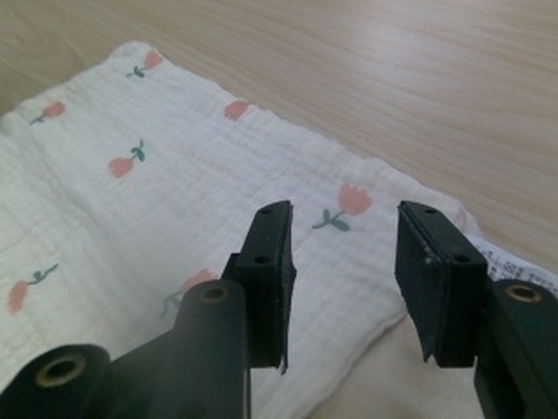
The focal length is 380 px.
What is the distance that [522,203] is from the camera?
149 mm

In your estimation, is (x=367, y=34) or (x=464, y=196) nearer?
(x=464, y=196)

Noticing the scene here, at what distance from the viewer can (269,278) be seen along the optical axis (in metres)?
0.072

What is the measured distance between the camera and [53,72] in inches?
12.13

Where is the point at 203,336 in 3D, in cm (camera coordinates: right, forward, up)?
(-1.2, 6.0, -2.0)

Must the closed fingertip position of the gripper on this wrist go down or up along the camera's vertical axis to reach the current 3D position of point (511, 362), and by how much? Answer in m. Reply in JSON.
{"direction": "down", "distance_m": 0.017}

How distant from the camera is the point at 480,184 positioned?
0.520 feet

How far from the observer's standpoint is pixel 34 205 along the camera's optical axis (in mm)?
223

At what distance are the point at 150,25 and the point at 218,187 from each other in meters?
0.197

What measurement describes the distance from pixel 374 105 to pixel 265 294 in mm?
157

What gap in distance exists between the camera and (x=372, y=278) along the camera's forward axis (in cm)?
14.8

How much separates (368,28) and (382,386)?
0.703 ft

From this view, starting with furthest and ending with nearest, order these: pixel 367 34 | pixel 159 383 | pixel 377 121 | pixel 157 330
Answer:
pixel 367 34 → pixel 377 121 → pixel 157 330 → pixel 159 383

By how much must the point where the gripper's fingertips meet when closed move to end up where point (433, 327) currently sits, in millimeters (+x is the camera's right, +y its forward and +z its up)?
(12, -37, -17)

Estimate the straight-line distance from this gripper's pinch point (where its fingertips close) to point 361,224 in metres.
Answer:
0.054

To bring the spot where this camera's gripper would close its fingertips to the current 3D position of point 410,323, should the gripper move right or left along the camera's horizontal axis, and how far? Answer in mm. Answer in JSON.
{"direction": "right", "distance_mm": 30}

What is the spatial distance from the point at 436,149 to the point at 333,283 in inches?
3.25

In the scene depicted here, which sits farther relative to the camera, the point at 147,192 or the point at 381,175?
the point at 147,192

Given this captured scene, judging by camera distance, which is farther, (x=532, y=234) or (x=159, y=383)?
(x=532, y=234)

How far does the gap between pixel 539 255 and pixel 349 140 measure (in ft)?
0.327

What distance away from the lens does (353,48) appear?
0.235 metres

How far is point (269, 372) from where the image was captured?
139 millimetres

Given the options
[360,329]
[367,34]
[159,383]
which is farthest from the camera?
[367,34]

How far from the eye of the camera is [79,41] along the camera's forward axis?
32.9 cm

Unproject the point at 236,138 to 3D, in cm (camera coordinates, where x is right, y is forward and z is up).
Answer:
(-2.3, 21.3, 3.9)

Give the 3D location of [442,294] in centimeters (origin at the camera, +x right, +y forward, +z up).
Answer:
(3.1, 7.0, -1.6)

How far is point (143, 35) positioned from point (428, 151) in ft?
0.811
